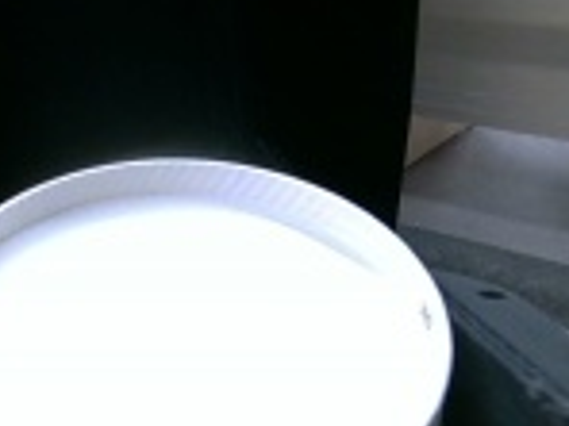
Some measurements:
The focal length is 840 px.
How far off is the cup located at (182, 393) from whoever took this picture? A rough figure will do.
3 inches, roughly.

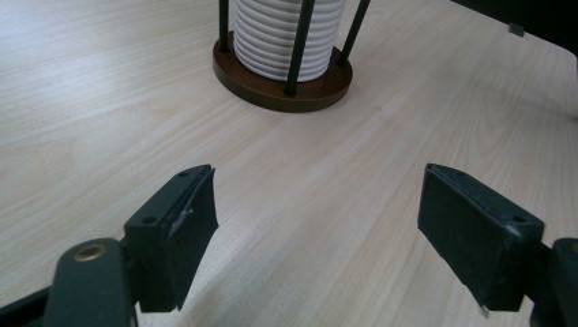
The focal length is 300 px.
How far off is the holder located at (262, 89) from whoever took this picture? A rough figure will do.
8 inches, roughly.

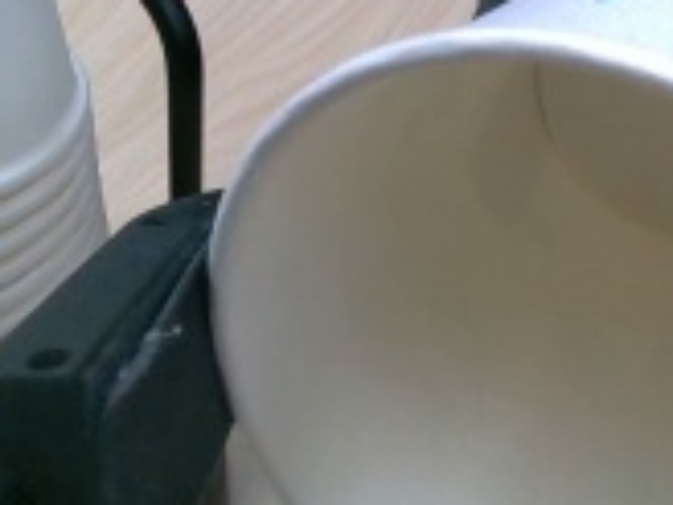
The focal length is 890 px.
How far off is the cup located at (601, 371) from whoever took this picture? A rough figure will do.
4 inches, roughly.

